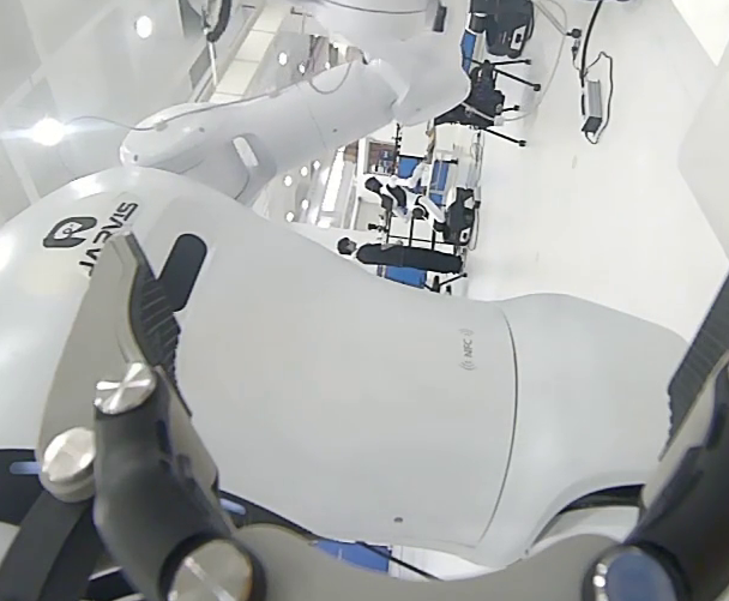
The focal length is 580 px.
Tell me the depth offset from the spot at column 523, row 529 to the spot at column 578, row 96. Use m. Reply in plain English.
Seen from the camera, the spot at column 578, row 96 lies further off than the spot at column 523, row 529 by about 2.18 m.
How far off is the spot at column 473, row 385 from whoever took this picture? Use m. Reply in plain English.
The distance from the camera to the spot at column 473, row 385 comes out to 0.46 m.
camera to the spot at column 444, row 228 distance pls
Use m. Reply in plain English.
The scene depth at the spot at column 444, row 228 is 3.88 m.
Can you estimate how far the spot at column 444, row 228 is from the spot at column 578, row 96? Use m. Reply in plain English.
Measured in 3D, the distance from the spot at column 578, row 96 to the spot at column 444, row 228 is 1.43 m.
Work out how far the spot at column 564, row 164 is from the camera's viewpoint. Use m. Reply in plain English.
The spot at column 564, row 164 lies at roughly 2.79 m from the camera.
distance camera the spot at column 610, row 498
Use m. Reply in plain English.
Along the camera's viewing axis, the spot at column 610, row 498 is 0.46 m out.
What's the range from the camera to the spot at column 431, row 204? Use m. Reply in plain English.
The z-distance from the camera to the spot at column 431, row 204 is 3.97 m.
